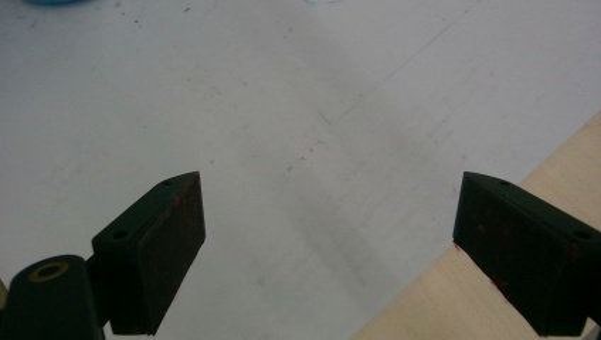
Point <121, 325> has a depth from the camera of 68 mm.
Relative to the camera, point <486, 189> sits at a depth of 82 mm.
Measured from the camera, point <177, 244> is 80 mm away.
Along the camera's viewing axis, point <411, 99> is 257 mm out.
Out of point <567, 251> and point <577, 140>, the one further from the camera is point <577, 140>.
